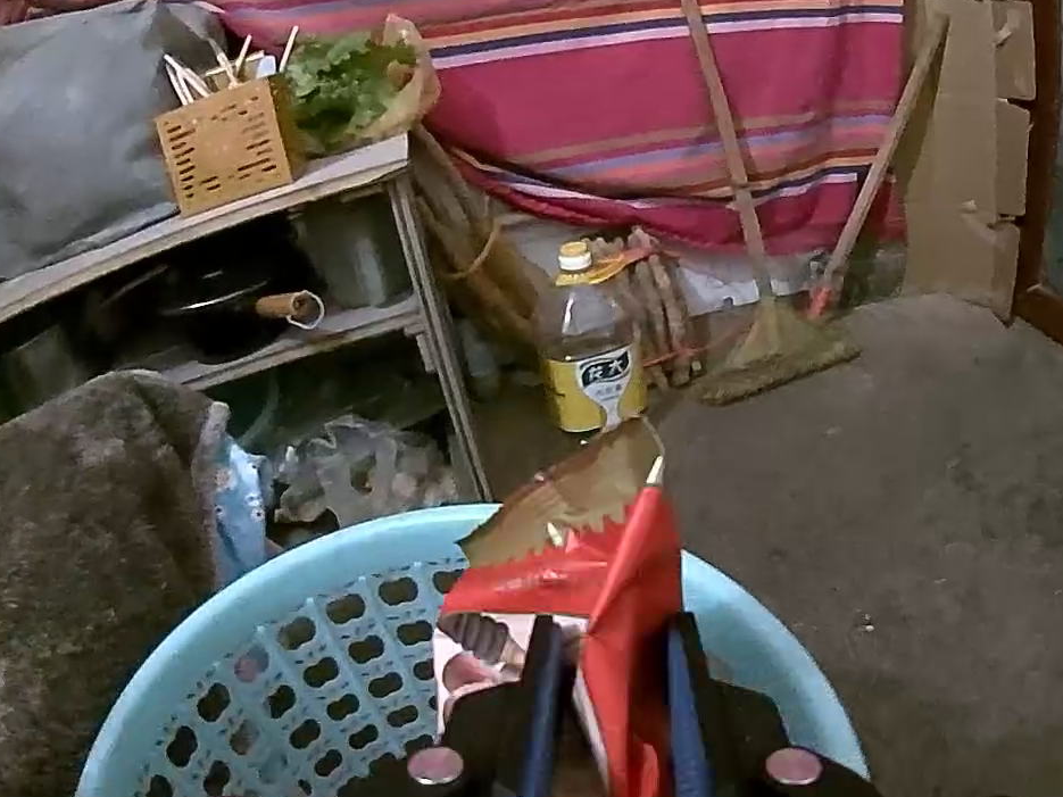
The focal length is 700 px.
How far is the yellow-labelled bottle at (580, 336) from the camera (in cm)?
108.6
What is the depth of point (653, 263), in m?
1.196
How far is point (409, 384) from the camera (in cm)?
103.4
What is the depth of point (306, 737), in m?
0.267
